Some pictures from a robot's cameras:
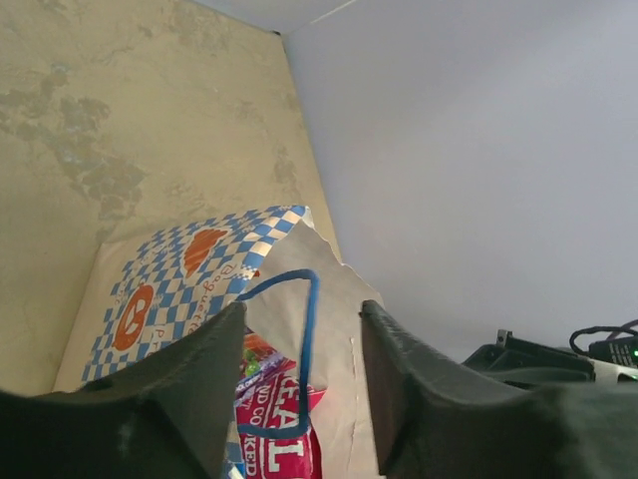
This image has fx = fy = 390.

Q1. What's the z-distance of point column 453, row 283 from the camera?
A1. 89.5cm

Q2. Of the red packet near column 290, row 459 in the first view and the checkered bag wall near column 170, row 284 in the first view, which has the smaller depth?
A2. the checkered bag wall

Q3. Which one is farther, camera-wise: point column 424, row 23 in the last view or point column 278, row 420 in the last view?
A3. point column 424, row 23 in the last view

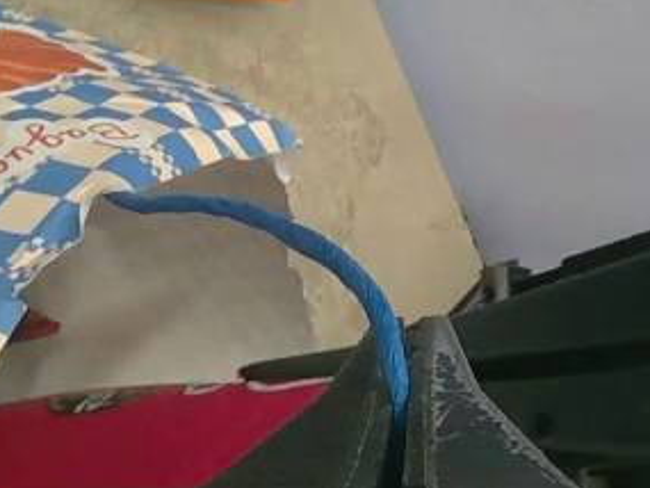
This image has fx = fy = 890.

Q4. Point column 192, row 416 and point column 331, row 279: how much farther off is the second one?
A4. 51.0cm

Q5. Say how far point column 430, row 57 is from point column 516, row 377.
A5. 73.5cm

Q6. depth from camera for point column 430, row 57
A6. 93.6cm

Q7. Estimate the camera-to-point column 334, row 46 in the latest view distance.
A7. 83.0cm

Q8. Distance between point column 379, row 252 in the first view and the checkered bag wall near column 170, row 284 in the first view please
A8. 71.8cm

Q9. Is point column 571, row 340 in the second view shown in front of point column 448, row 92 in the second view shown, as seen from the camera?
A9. yep

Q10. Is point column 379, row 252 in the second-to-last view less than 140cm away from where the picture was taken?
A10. yep

